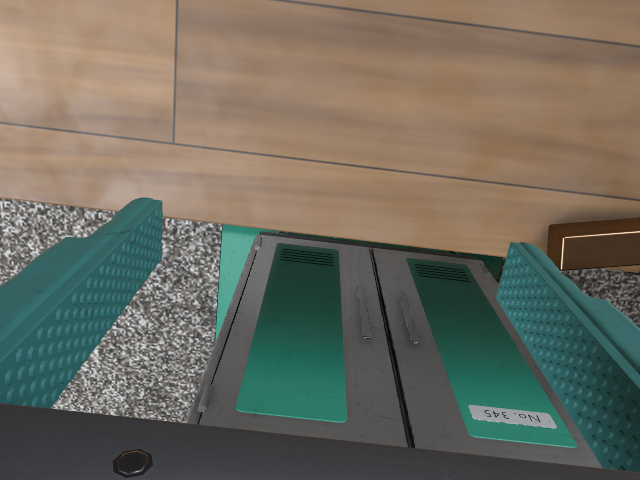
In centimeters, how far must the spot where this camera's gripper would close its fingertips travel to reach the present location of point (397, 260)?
68.9

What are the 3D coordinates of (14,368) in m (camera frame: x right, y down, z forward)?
(-0.060, 0.025, 0.108)

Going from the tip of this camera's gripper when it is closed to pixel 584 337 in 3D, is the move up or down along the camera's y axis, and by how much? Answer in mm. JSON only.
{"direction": "down", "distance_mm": 22}

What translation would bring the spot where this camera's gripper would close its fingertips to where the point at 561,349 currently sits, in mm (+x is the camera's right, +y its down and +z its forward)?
(63, 27, -52)

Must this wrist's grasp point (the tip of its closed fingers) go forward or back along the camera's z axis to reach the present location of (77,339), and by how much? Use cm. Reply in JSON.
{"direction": "back", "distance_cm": 7.1}

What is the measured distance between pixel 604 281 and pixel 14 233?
1.30 m

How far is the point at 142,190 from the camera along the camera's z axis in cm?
35.6

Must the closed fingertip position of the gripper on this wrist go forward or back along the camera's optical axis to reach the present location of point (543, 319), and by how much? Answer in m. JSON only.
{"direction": "back", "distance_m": 0.038}

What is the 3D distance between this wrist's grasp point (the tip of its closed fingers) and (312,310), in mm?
484

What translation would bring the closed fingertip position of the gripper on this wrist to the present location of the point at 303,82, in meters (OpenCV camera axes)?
(-0.015, -0.098, 0.122)

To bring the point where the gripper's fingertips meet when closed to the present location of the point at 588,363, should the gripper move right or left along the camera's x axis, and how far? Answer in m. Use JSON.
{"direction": "right", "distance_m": 0.063}

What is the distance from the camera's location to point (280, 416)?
0.49m

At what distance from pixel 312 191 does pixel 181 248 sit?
910 mm

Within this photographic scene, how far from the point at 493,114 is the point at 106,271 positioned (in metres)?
0.26

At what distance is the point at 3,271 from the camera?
4.063 ft

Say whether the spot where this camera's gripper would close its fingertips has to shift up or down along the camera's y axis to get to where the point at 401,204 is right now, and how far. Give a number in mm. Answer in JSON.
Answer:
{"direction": "up", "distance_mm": 27}

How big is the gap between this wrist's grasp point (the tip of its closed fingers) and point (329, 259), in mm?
643

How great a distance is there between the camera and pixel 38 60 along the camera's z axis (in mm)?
329

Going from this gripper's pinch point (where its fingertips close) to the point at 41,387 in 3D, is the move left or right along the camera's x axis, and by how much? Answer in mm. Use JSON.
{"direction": "left", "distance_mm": 66}

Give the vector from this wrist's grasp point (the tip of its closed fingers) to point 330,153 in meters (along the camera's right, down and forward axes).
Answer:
(0.001, -0.058, 0.137)
